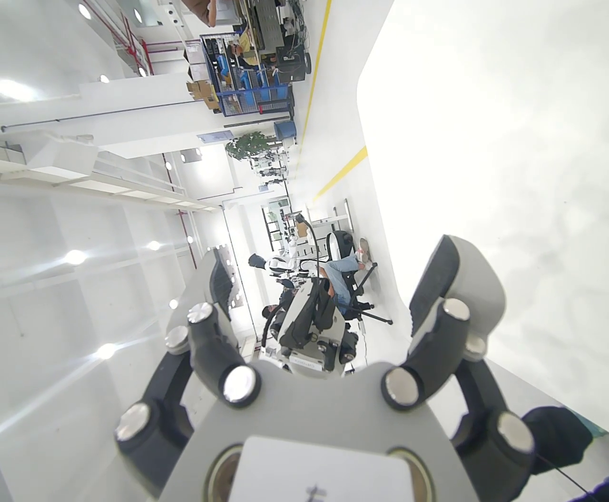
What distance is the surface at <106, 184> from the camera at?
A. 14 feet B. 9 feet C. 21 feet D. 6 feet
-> A.
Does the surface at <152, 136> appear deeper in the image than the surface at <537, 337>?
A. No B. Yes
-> B.
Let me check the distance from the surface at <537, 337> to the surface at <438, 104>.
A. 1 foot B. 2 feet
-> A.
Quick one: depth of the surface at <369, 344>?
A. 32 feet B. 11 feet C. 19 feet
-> B.
